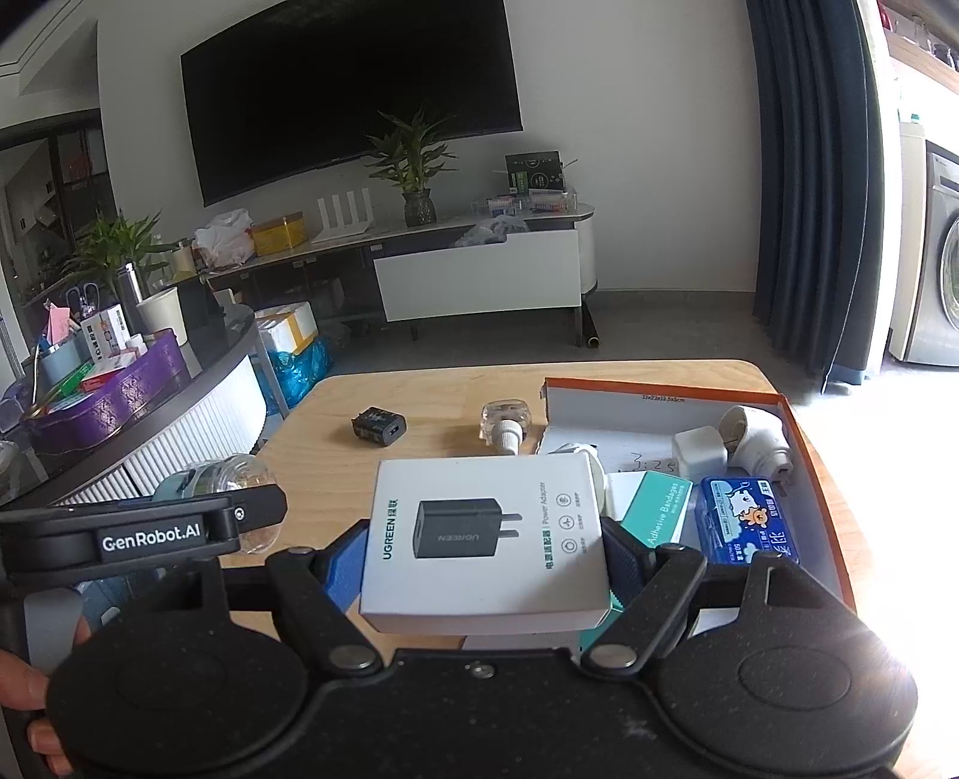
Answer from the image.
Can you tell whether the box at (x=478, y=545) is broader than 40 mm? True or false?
true
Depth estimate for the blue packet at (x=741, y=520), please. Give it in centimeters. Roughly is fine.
25 cm
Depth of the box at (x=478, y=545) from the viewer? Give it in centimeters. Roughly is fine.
12 cm
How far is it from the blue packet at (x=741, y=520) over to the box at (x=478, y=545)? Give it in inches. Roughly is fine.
9 in
